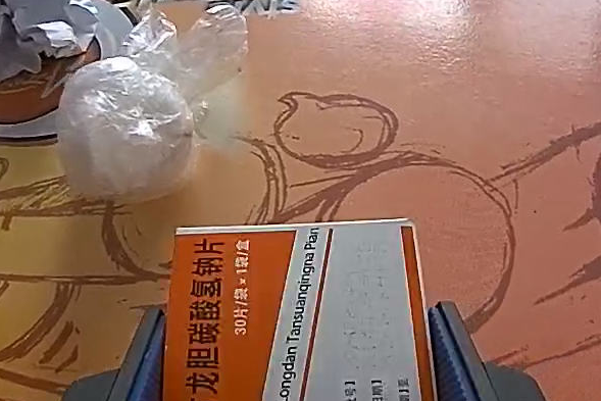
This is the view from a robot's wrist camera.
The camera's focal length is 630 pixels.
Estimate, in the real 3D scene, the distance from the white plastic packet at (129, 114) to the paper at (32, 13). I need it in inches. approx. 4.2 inches
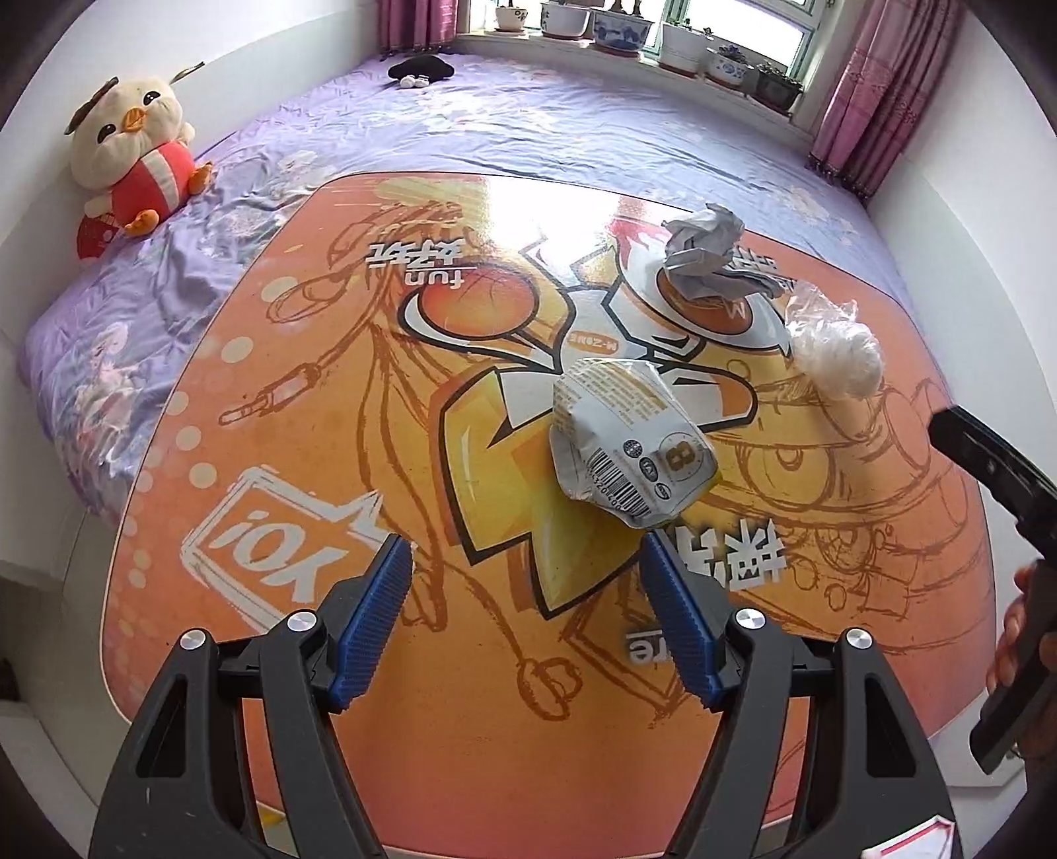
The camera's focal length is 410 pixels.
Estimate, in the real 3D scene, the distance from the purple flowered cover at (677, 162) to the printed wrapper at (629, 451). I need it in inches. approx. 42.4 inches
